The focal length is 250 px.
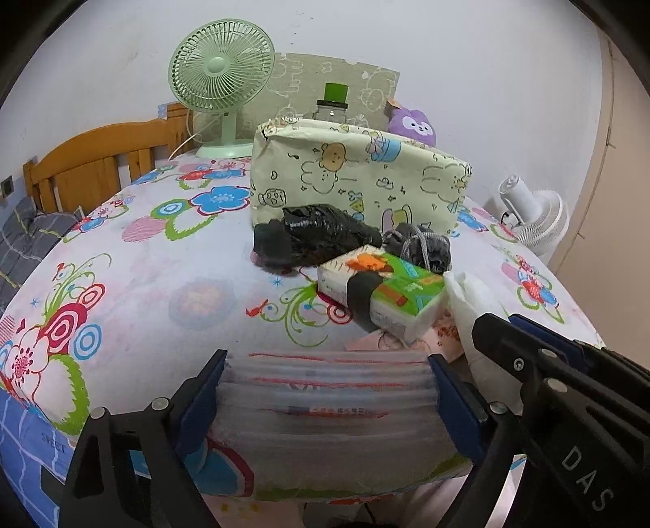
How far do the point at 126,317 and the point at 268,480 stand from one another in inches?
5.23

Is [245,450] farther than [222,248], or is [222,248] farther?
[222,248]

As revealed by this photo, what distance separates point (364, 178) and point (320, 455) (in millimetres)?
193

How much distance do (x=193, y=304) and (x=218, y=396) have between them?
3.14 inches

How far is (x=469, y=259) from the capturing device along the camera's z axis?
0.25 meters

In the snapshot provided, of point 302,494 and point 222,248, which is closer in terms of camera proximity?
point 302,494

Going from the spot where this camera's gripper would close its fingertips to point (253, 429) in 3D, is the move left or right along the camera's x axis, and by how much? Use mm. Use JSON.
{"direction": "left", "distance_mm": 30}

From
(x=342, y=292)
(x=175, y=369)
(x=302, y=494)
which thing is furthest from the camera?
(x=342, y=292)

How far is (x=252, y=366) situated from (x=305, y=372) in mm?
22

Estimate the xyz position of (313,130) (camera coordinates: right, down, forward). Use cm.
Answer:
(-1.0, -11.4, 16.1)

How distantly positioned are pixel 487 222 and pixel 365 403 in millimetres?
430

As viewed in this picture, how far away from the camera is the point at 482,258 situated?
0.26 metres

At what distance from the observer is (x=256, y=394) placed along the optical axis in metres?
0.09

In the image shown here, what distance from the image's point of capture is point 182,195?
0.931 ft

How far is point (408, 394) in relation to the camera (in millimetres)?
90

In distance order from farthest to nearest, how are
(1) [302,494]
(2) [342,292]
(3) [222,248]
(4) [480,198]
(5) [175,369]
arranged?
(4) [480,198] → (3) [222,248] → (2) [342,292] → (5) [175,369] → (1) [302,494]

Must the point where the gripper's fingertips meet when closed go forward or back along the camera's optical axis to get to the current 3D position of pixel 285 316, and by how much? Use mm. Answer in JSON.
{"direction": "forward", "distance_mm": 22}

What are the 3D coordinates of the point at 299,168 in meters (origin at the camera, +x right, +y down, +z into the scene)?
(-0.022, -0.090, 0.179)

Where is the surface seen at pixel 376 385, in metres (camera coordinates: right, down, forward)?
(0.020, 0.040, 0.092)

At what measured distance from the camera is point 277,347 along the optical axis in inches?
5.25

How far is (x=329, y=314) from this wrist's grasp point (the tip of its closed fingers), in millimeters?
31

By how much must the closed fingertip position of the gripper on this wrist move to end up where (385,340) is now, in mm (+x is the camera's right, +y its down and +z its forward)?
(33, -3, 5)

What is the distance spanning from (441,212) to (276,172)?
15.5cm

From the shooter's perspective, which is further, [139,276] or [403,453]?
[139,276]

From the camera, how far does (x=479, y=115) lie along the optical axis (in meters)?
0.56

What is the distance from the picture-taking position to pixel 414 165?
0.601 feet

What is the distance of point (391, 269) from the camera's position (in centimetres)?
16.0
